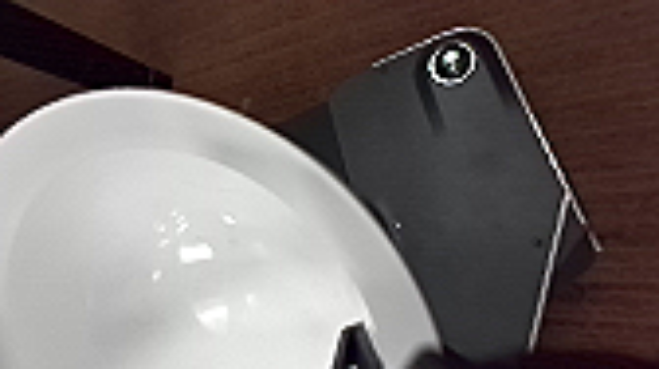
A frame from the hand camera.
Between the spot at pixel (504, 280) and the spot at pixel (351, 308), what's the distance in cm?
About 28.3 cm
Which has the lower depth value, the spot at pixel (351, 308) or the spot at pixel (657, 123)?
The spot at pixel (351, 308)
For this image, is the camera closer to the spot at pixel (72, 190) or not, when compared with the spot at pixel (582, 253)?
Yes
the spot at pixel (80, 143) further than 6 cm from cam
Yes
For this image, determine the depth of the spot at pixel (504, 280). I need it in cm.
About 36.2 cm
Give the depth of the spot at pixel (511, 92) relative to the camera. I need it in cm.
About 40.5 cm
